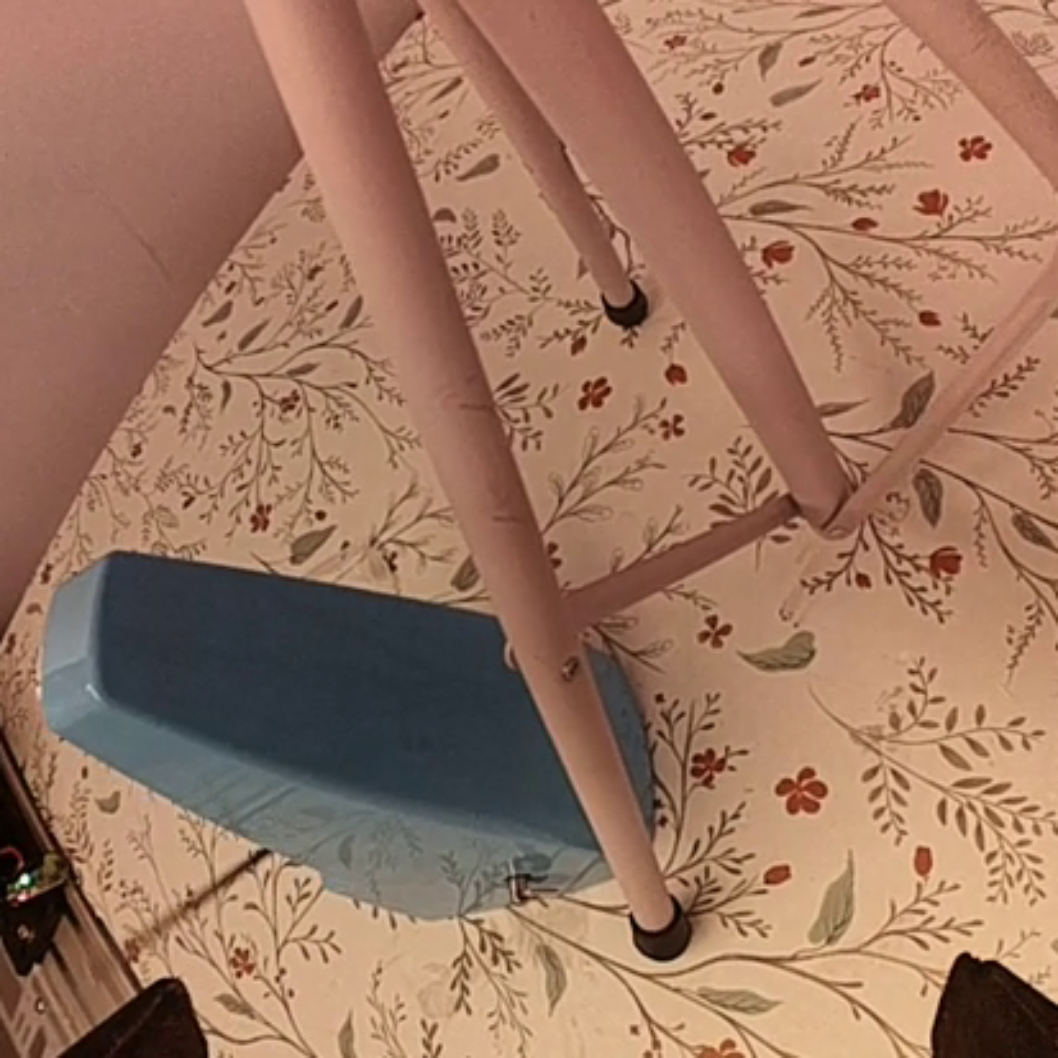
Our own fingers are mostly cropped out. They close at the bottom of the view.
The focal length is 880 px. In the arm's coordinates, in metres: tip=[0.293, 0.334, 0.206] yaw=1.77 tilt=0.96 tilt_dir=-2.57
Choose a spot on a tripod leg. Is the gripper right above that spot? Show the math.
Tripod leg: at (308, 21)
Spot straight below the gripper: (861, 966)
Gap right in the picture ≈ -0.001 m
Gap up in the picture ≈ 0.109 m
Picture right, in the arm's axes = (cos(yaw), sin(yaw)) = (cos(1.77), sin(1.77)) = (-0.198, 0.980)
Picture up, in the arm's axes = (-sin(yaw), cos(yaw)) = (-0.980, -0.198)
Move = gap right × picture right + gap up × picture up = -0.001 × (-0.198, 0.980) + 0.109 × (-0.980, -0.198) = (-0.107, -0.023) m
Goal = tip + move = (0.293, 0.334) + (-0.107, -0.023) = (0.186, 0.311) m
Distance to move = √((-0.107)² + (-0.023)²) = 0.109 m
Lined up (within 0.02 m)? 0.109 ≥ 0.02, so no
